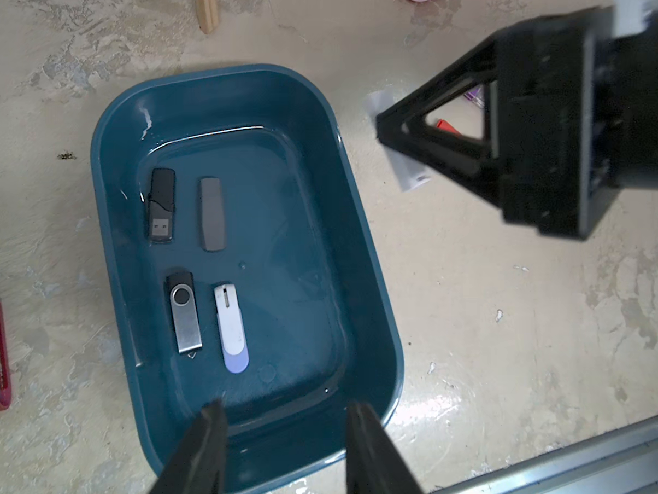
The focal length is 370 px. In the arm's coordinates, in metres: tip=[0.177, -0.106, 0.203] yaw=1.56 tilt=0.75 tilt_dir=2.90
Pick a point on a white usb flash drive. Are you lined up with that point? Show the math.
White usb flash drive: at (230, 322)
Going straight down, the gripper lands at: (238, 354)
Error right in the image ≈ -0.006 m
Error up in the image ≈ 0.021 m
Image right, in the arm's axes = (cos(yaw), sin(yaw)) = (cos(1.56), sin(1.56)) = (0.011, 1.000)
Image up, in the arm's axes = (-sin(yaw), cos(yaw)) = (-1.000, 0.011)
Move = error right × image right + error up × image up = -0.006 × (0.011, 1.000) + 0.021 × (-1.000, 0.011) = (-0.021, -0.006) m
New position = tip + move = (0.177, -0.106) + (-0.021, -0.006) = (0.156, -0.112) m
Length of the move = √((-0.021)² + (-0.006)²) = 0.022 m
Lined up (within 0.02 m)? 0.022 ≥ 0.02, so no
